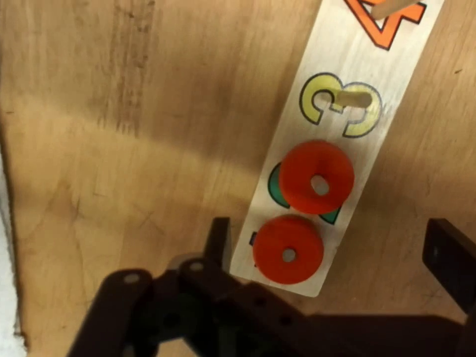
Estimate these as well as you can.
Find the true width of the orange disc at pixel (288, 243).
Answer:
Approx. 0.037 meters
